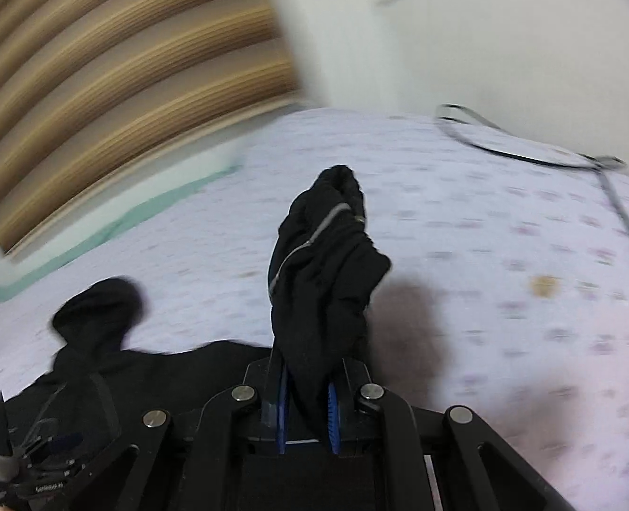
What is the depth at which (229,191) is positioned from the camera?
73.6cm

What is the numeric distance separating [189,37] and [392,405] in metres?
1.016

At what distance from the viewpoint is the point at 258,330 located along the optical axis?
39.1 centimetres

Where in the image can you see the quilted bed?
[496, 302]

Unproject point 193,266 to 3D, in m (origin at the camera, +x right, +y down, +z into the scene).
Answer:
(-0.251, 0.022, 0.567)

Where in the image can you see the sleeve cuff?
[326,269]

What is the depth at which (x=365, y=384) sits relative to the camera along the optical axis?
8.6 cm

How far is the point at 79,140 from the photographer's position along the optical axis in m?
0.687

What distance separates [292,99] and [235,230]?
511mm

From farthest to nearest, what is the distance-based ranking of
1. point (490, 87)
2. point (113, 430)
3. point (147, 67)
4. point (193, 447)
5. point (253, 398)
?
point (147, 67) → point (490, 87) → point (113, 430) → point (253, 398) → point (193, 447)

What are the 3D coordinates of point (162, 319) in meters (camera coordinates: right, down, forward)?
(-0.284, 0.119, 0.479)

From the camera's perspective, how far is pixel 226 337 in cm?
40.2

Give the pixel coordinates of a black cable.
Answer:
(543, 161)

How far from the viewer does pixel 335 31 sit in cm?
58.8

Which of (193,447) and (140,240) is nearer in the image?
(193,447)

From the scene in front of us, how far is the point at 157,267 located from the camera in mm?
613

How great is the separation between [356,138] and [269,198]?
0.245m

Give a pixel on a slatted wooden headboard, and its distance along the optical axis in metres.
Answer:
[94,90], 0.627 metres

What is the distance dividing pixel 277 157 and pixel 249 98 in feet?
1.079

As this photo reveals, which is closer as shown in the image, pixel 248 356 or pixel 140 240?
pixel 248 356

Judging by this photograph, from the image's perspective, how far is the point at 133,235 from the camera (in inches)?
30.23
